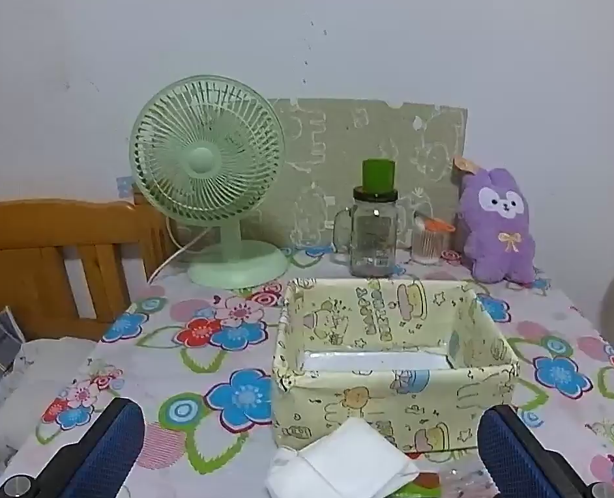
Operator: Need the farther of the surface at column 435, row 383 and the surface at column 423, row 7 from the camera.
Robot: The surface at column 423, row 7.
Operator: Give me the difference in range between the surface at column 468, row 198 and the surface at column 142, row 327, the first being farther.
Robot: Approx. 16.3 centimetres.
Operator: Quick one: the surface at column 205, row 282 or the surface at column 543, row 399, which is farther out from the camera?
Robot: The surface at column 205, row 282.
